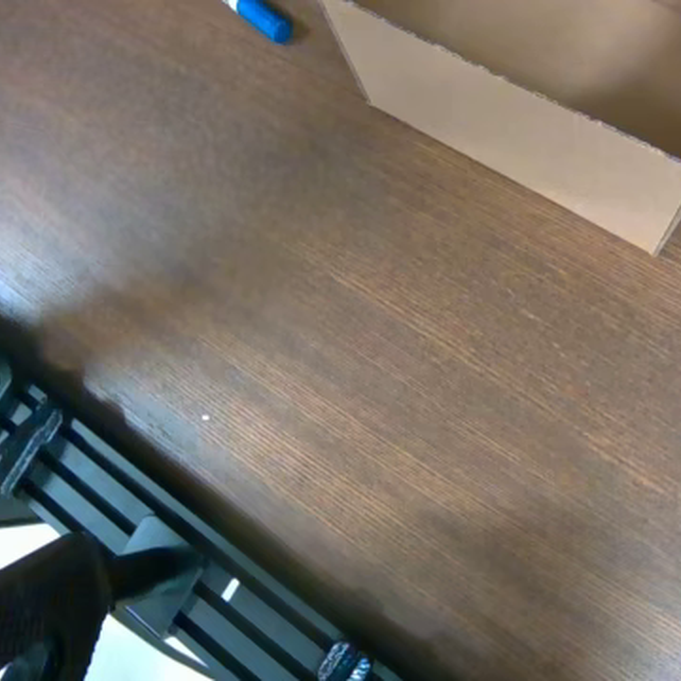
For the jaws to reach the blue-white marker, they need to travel 7.9 centimetres left, 8.8 centimetres up and 36.7 centimetres forward.
